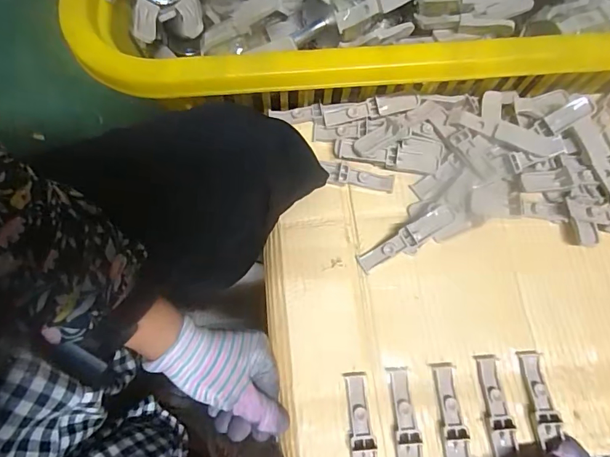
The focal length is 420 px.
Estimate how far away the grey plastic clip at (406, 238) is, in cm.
39.8
